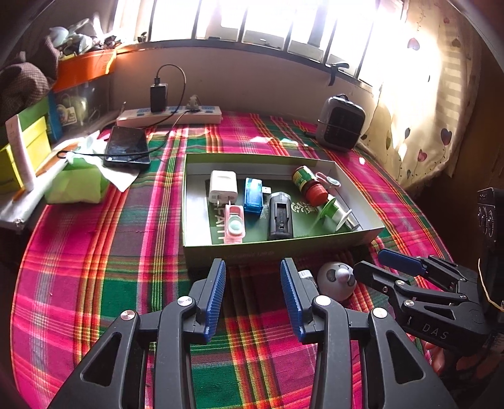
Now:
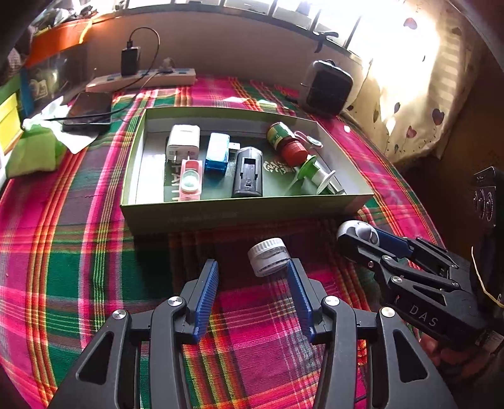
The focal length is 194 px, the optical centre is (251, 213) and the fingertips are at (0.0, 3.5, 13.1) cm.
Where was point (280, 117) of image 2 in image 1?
[303, 160]
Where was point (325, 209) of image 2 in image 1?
[344, 244]
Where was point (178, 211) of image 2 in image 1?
[228, 251]
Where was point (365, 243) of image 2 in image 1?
[380, 270]
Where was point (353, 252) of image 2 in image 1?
[369, 279]
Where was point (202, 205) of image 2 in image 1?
[247, 246]
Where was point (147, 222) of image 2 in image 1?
[202, 259]
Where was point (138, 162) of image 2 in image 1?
[184, 203]
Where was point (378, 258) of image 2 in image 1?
[391, 283]
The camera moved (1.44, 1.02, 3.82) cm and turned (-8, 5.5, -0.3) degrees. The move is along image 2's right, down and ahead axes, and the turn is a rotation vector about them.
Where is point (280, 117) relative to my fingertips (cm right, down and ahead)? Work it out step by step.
Same point in image 1: (303, 160)
Lens distortion: too large to triangulate
Estimated depth ≈ 24.0 cm
Right of the camera ≈ 3.9 cm
Down from the camera ≈ -13.2 cm
Offset = (right, down, depth) - fingertips = (3.9, -13.2, 24.0) - (0.0, 3.5, 13.1) = (3.9, -16.7, 10.9) cm
Is that point where the fingertips would close? no
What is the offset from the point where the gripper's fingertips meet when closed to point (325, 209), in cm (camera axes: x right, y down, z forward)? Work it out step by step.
Same point in image 1: (344, 244)
Lens distortion: small
Without the rotation = (344, 244) rotated by (8, -5.5, 0.3) degrees = (321, 216)
Disparity in y = 216 - 209 = 7 px, too small to triangulate
Estimated depth ≈ 17.8 cm
Right of the camera ≈ 7.2 cm
Down from the camera ≈ -0.4 cm
Offset = (right, down, depth) - fingertips = (7.2, -0.4, 17.8) - (0.0, 3.5, 13.1) = (7.2, -3.9, 4.7) cm
Is that point where the fingertips would close? no
